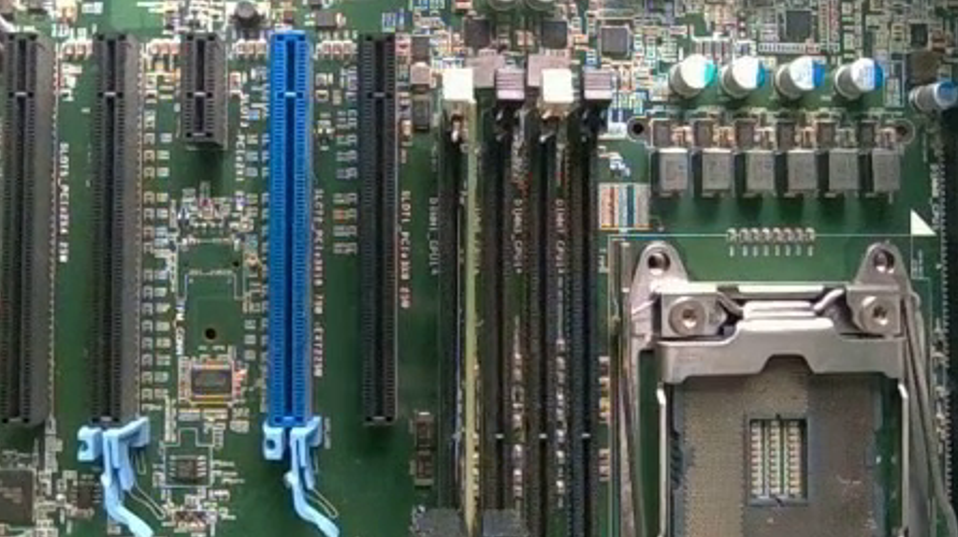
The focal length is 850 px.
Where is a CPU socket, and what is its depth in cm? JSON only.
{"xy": [772, 445], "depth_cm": 20.3}
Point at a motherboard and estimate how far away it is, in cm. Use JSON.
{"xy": [205, 273], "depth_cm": 20.3}
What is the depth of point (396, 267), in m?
0.20
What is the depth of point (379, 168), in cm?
20.0
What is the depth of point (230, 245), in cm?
20.3
